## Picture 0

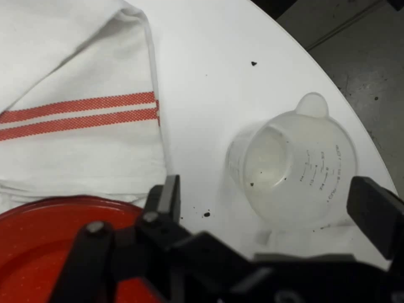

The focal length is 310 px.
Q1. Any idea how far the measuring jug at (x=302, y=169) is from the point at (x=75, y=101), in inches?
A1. about 8 inches

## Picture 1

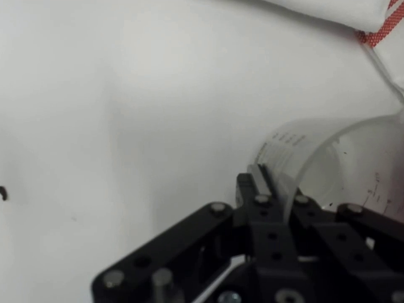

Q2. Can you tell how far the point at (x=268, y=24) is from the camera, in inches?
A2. about 8 inches

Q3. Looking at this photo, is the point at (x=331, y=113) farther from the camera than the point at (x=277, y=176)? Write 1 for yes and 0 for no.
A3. 1

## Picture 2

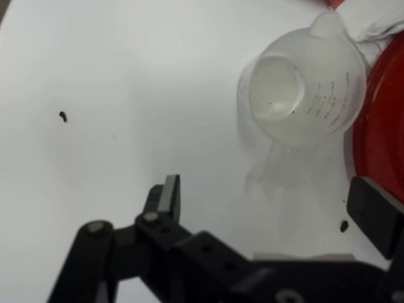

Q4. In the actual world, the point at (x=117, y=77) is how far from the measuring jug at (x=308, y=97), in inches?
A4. about 7 inches

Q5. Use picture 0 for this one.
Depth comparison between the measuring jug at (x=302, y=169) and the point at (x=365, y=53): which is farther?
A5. the point at (x=365, y=53)

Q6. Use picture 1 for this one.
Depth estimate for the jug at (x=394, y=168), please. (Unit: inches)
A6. about 7 inches

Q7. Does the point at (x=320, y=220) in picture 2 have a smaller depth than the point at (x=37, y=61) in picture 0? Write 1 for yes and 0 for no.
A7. 0

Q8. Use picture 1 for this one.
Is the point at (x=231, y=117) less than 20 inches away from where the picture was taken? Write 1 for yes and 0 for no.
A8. 1

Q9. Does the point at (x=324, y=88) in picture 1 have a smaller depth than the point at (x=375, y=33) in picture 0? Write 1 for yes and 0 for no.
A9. 1

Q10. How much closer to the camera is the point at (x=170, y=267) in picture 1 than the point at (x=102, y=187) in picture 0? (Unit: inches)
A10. 7 inches

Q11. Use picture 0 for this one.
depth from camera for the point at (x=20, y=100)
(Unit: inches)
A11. about 10 inches

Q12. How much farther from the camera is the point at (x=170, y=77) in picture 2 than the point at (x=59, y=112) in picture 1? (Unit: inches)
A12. 3 inches

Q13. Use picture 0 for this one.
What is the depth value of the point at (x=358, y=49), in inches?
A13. about 43 inches

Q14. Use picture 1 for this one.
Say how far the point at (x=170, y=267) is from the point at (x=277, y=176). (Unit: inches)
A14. about 3 inches

